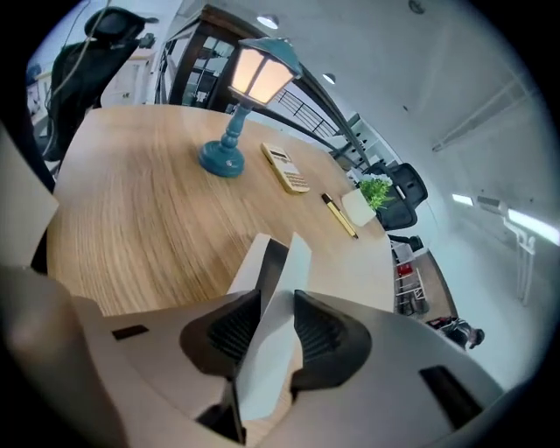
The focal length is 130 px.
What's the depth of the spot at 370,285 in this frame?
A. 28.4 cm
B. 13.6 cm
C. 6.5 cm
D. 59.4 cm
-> A
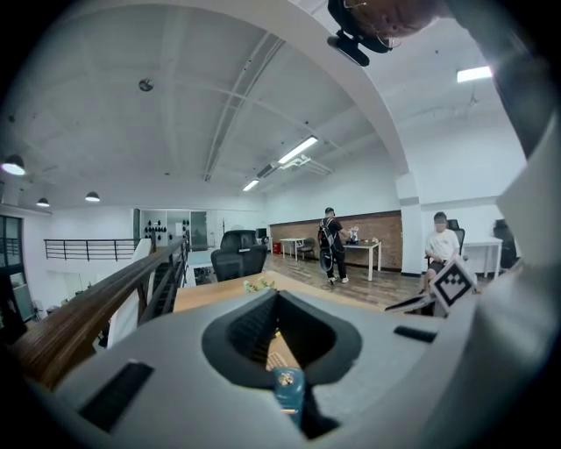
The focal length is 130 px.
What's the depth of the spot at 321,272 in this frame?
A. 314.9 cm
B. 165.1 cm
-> A
